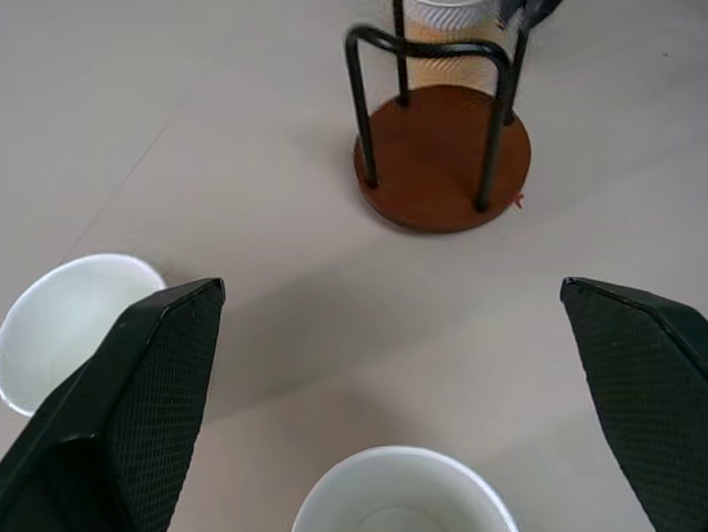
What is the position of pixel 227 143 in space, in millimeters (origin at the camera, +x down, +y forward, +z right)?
(-90, 369, -93)

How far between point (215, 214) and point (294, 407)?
5.66 inches

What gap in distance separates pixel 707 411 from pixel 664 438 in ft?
0.034

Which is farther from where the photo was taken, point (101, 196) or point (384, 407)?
point (101, 196)

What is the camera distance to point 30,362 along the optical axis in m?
0.224

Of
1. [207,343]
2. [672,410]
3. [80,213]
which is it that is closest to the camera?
[672,410]

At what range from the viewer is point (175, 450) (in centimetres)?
7.6

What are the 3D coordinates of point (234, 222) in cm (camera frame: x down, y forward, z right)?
(-2.9, 33.6, -7.9)

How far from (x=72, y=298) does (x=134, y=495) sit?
211 mm

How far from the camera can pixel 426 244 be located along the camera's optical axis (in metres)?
0.313

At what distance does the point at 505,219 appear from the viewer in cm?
31.5

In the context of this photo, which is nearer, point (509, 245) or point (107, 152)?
point (509, 245)

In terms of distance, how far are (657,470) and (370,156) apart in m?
0.260

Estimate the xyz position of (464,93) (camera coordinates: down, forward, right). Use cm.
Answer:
(-12.1, 35.5, 7.7)

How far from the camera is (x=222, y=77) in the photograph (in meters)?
0.403

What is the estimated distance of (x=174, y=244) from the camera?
33.4 cm

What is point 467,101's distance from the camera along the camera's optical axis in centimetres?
35.1

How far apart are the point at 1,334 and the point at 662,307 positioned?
248 millimetres

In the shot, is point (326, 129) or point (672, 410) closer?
point (672, 410)

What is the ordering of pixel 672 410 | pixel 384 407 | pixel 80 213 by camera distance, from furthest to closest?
pixel 80 213 > pixel 384 407 > pixel 672 410

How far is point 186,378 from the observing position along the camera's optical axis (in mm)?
81

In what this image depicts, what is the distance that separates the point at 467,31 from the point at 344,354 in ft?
0.696

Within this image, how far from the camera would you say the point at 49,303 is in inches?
9.28
